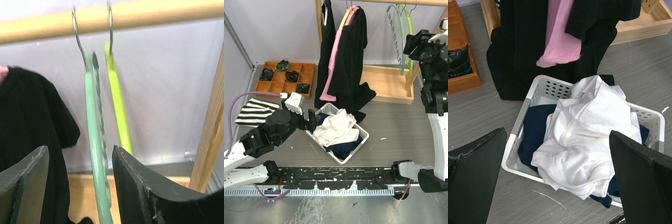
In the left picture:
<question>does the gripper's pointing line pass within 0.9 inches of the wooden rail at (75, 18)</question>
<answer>yes</answer>
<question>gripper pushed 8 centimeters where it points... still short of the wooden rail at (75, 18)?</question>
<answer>yes</answer>
